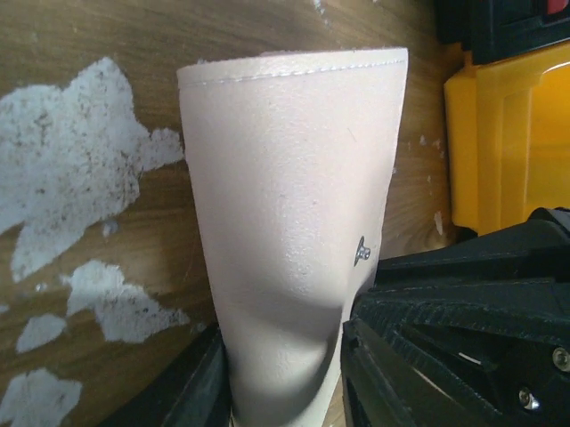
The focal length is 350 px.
Please determine whether the surface at (248, 51) is closer to the camera than the surface at (109, 117). Return a boolean.
false
Between the surface at (86, 76) and the surface at (308, 348), which is at greater depth?
the surface at (308, 348)
distance camera the surface at (484, 39)
Answer in cm.
~16.1 cm
So how far away from us is the surface at (508, 345) in this picture, in cm?
~11.6 cm
How far apart are the surface at (248, 51) and the surface at (508, 345) in real space, point to point, in cm?
~12.5 cm
Find the distance between the surface at (428, 88) and the camera. Answer in cm.
~19.2 cm
